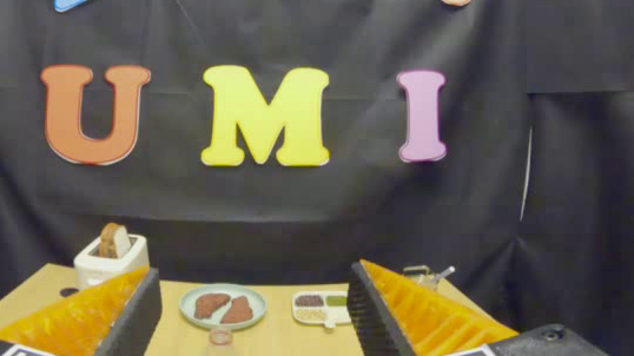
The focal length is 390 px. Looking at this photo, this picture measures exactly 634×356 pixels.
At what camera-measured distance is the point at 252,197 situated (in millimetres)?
1007

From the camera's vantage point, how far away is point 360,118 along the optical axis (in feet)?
3.484

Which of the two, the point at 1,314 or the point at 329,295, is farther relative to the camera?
the point at 329,295

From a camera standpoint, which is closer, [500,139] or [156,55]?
[156,55]

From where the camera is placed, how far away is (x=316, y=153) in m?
1.041

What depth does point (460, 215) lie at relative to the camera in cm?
119.3

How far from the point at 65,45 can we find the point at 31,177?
43.4cm

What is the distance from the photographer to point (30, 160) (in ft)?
2.737

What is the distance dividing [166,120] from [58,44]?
0.409 m

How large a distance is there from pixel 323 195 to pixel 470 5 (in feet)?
2.821

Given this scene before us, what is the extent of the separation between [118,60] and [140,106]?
0.159 meters

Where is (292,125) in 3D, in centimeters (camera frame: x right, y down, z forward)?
(-6.3, -15.9, 101.8)

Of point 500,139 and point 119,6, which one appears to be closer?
point 119,6

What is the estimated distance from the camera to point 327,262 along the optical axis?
3.585ft

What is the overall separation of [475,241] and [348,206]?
49.4 centimetres

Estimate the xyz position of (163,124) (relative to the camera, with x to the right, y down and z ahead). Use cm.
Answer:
(-39.4, -15.3, 92.8)

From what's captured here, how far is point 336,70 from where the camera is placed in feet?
3.388

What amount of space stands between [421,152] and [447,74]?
28.5 cm

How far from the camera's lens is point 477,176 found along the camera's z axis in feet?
3.894

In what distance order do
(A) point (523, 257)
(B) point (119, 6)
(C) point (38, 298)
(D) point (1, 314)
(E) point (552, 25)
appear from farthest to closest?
(A) point (523, 257) → (E) point (552, 25) → (B) point (119, 6) → (C) point (38, 298) → (D) point (1, 314)

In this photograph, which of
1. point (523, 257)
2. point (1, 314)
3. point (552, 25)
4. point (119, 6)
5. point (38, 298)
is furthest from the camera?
point (523, 257)

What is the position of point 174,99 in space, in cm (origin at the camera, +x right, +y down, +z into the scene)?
(-36.4, -22.8, 92.8)

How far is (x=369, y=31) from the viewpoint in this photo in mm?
1039
